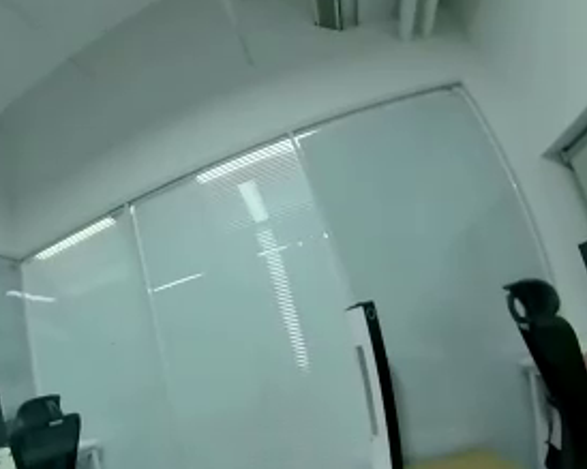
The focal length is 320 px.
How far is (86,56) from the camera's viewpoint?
249.5 centimetres

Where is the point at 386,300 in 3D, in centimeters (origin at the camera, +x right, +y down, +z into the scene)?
(52.4, 34.2, 189.3)

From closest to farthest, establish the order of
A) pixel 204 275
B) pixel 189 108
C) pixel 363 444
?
1. pixel 363 444
2. pixel 204 275
3. pixel 189 108

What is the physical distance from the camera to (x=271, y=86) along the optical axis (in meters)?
2.39

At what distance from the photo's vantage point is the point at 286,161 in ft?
7.23

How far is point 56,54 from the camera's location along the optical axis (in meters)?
2.29

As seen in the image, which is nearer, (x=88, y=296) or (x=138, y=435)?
(x=138, y=435)

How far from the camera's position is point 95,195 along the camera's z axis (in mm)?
2262

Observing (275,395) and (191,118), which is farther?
(191,118)

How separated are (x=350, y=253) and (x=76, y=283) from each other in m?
1.93

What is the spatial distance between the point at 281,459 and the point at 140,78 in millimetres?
2991

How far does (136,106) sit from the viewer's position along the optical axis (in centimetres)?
245.7

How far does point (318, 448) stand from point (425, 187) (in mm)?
1614

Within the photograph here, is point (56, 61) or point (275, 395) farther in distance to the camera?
point (56, 61)

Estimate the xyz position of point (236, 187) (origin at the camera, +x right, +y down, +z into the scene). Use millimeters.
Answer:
(-349, -309, 2175)

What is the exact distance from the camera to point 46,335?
1.95m

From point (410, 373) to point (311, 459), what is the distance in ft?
2.37

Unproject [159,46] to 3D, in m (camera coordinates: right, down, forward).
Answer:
(-0.951, -1.639, 2.584)

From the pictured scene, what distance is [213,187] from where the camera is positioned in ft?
7.19

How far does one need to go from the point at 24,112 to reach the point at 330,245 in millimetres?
3067

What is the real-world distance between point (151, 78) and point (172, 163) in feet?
2.81

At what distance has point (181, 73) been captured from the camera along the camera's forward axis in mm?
2492

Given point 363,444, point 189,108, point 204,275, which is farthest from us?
point 189,108
